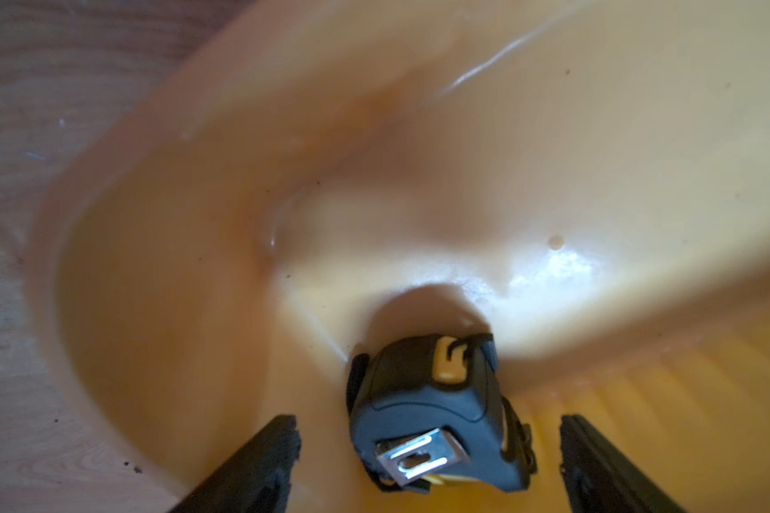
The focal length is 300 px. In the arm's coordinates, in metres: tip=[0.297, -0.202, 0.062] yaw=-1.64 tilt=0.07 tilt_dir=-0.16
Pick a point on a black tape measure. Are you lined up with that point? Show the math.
Black tape measure: pixel (423, 384)
Going straight down, the gripper lands at: (422, 397)
Offset right in the image ≈ 0.001 m
Offset up in the image ≈ 0.003 m
Image right, in the arm's axes = (cos(yaw), sin(yaw)) = (cos(-1.64), sin(-1.64)) = (-0.069, -0.998)
Image up, in the arm's axes = (-sin(yaw), cos(yaw)) = (0.998, -0.069)
Move = offset right × image right + offset up × image up = 0.001 × (-0.069, -0.998) + 0.003 × (0.998, -0.069) = (0.003, -0.001) m
Target = tip + move = (0.297, -0.202) + (0.003, -0.001) = (0.300, -0.203) m
Distance to move = √(0.003² + (-0.001)²) = 0.003 m
Lined up (within 0.02 m)? 0.003 < 0.02, so yes
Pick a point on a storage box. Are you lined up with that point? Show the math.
Storage box: pixel (641, 186)
Going straight down, the gripper lands at: (422, 397)
Offset right in the image ≈ 0.079 m
Offset up in the image ≈ 0.065 m
Image right, in the arm's axes = (cos(yaw), sin(yaw)) = (cos(-1.64), sin(-1.64)) = (-0.069, -0.998)
Image up, in the arm's axes = (-sin(yaw), cos(yaw)) = (0.998, -0.069)
Move = offset right × image right + offset up × image up = 0.079 × (-0.069, -0.998) + 0.065 × (0.998, -0.069) = (0.059, -0.083) m
Target = tip + move = (0.297, -0.202) + (0.059, -0.083) = (0.356, -0.285) m
Distance to move = √(0.059² + (-0.083)²) = 0.102 m
Lined up (within 0.02 m)? 0.102 ≥ 0.02, so no
